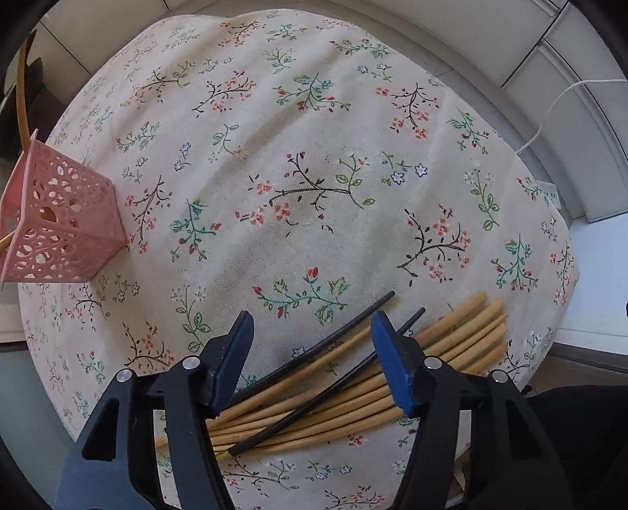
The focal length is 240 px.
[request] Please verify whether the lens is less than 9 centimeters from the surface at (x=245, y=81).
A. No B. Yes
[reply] A.
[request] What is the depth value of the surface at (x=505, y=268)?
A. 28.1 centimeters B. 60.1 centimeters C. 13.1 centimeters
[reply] C.
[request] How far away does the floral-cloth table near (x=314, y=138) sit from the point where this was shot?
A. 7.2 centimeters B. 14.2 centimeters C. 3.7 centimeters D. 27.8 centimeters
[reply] B.
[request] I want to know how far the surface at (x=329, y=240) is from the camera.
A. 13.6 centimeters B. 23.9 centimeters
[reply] A.
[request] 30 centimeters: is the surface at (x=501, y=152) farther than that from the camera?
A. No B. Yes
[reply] A.
